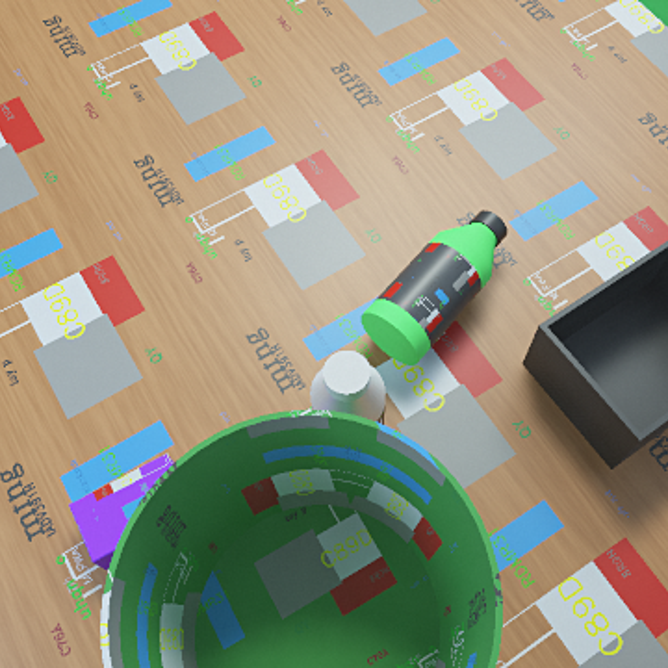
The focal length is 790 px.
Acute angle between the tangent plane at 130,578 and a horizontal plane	86 degrees
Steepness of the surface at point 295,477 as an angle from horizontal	81 degrees
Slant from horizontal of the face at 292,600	0 degrees
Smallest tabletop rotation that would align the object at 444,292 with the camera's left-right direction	50 degrees
